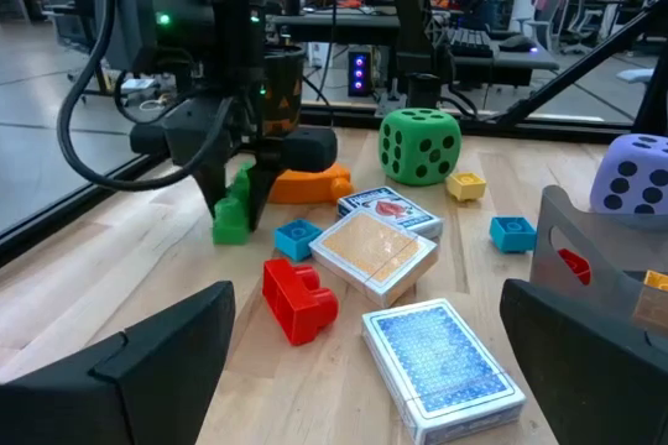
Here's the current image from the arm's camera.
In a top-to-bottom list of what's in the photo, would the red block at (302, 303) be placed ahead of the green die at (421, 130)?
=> no
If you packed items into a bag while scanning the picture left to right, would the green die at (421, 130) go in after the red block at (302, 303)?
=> yes
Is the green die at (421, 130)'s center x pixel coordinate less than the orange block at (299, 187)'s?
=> no
